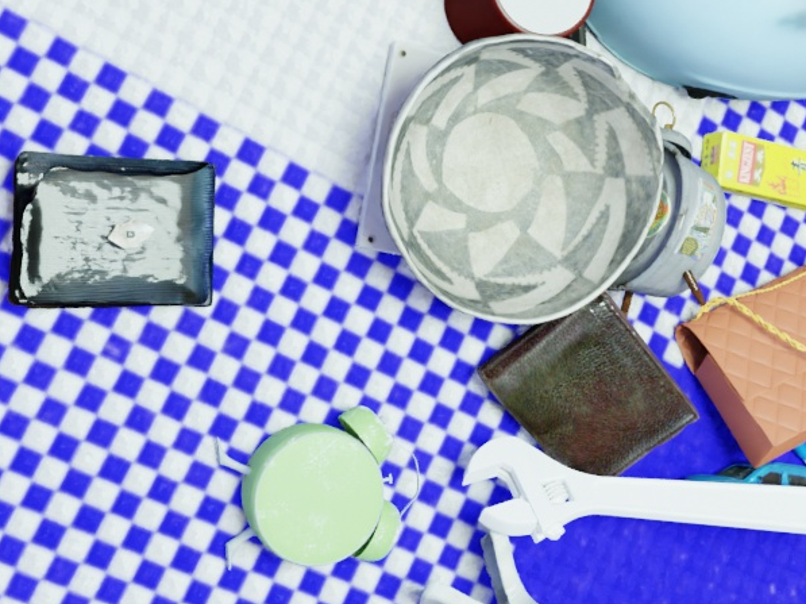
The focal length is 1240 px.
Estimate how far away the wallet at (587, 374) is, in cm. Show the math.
Edge pixels: (532, 326), (634, 464)
Real size across the line of sight ≈ 11.3 cm
Size in pixels = √((634 − 532)² + (464 − 326)²) = 172 px
Depth = focal length × real size ÷ size in pixels = 1240 × 11.3 ÷ 172 = 81.5 cm
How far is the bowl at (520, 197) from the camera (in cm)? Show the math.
Edge pixels: (520, 33), (520, 323)
Real size across the line of sight ≈ 18.2 cm
Size in pixels = 323 − 33 = 290 px
Depth = focal length × real size ÷ size in pixels = 1240 × 18.2 ÷ 290 = 77.8 cm
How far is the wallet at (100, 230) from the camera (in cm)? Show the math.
Edge pixels: (11, 230), (214, 230)
Real size across the line of sight ≈ 11.8 cm
Size in pixels = 214 − 11 = 203 px
Depth = focal length × real size ÷ size in pixels = 1240 × 11.8 ÷ 203 = 72.1 cm
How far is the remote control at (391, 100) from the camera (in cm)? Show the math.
Edge pixels: (418, 47), (369, 255)
Real size across the line of sight ≈ 13.8 cm
Size in pixels = √((418 − 369)² + (255 − 47)²) = 214 px
Depth = focal length × real size ÷ size in pixels = 1240 × 13.8 ÷ 214 = 80.0 cm
